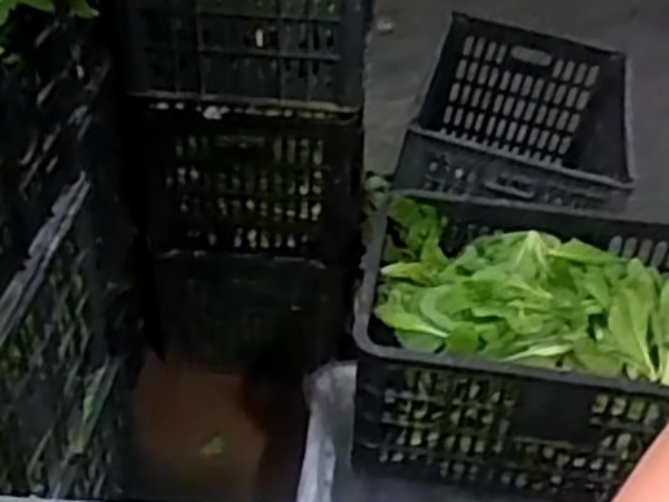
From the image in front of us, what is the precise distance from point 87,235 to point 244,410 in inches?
16.26

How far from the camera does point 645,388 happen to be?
1027mm

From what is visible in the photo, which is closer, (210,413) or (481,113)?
(210,413)

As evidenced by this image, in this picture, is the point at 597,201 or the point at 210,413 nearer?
the point at 597,201

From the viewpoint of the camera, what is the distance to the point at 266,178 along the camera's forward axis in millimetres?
1304

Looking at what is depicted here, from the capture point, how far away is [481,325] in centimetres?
111.7

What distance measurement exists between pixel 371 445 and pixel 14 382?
48.7 centimetres

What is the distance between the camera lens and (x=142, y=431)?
1.422m

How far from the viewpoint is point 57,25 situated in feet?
2.902

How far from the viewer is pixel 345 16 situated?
1140 mm

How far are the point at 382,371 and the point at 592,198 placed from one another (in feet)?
1.409

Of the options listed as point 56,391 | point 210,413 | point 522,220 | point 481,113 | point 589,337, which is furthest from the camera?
point 481,113

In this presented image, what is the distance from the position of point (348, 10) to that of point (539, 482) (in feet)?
2.152

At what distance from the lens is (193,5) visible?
116.2 cm

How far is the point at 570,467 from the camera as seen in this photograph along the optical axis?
1138mm

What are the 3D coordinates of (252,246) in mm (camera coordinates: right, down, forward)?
(-128, -7, 1388)

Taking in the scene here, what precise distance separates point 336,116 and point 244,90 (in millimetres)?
130

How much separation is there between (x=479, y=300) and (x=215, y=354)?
58.3cm

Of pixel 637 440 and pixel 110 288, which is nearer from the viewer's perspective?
pixel 637 440

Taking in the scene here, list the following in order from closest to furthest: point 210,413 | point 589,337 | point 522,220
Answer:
point 589,337 < point 522,220 < point 210,413

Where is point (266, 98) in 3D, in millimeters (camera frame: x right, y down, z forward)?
(-94, -209, 1225)

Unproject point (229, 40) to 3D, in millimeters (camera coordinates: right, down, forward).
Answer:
(-141, -281, 1194)

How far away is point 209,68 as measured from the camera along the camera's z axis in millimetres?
1217
